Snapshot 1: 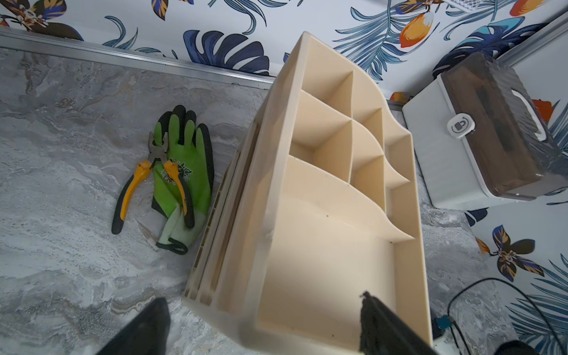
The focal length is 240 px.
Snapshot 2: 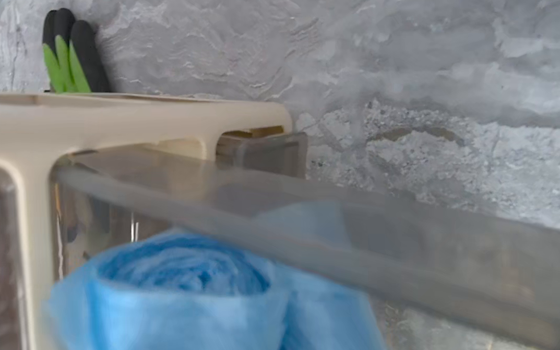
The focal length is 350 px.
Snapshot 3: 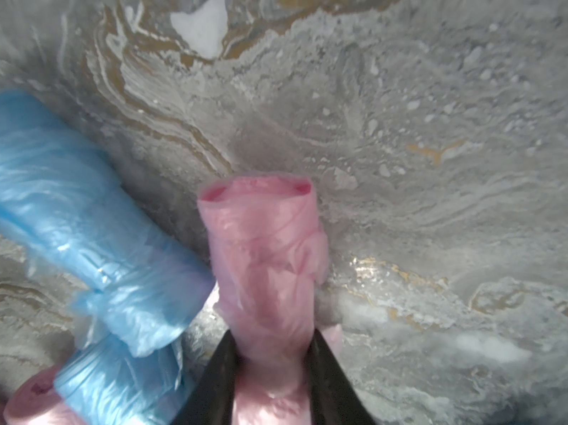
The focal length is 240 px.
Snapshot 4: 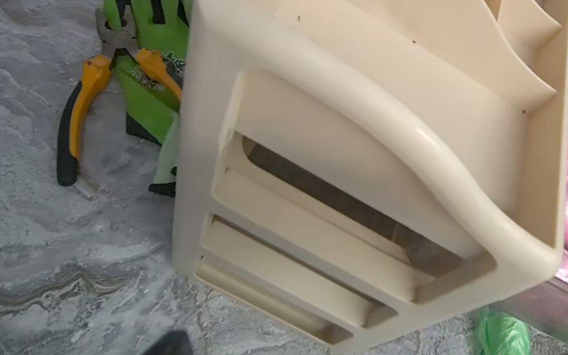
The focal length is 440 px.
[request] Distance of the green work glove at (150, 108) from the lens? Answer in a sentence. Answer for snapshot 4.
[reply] The green work glove at (150, 108) lies at roughly 40.8 cm from the camera.
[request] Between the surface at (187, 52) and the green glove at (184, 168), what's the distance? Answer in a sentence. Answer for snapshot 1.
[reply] The vector from the surface at (187, 52) to the green glove at (184, 168) has a length of 26.1 cm.
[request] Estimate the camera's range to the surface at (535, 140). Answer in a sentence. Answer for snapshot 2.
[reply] The range from the camera to the surface at (535, 140) is 17.2 cm.
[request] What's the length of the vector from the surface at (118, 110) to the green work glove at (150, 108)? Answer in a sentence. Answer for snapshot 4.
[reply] The vector from the surface at (118, 110) to the green work glove at (150, 108) has a length of 2.9 cm.
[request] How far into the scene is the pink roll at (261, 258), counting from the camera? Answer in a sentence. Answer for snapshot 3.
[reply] The pink roll at (261, 258) sits 7.4 cm from the camera.
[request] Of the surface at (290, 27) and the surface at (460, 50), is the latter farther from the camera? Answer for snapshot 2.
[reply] No.
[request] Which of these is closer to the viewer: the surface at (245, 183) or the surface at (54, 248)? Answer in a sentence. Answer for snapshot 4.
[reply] Comparing the surface at (245, 183) and the surface at (54, 248), the smaller distance from the camera belongs to the surface at (245, 183).
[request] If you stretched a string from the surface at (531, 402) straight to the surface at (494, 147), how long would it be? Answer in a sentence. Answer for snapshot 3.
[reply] Between the surface at (531, 402) and the surface at (494, 147), the distance is 12.2 cm.
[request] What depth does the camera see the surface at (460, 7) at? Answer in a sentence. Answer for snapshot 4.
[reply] Measured from the camera, the surface at (460, 7) is 18.0 cm away.
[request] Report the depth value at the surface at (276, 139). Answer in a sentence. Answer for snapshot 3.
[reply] The distance between the lens and the surface at (276, 139) is 9.4 cm.
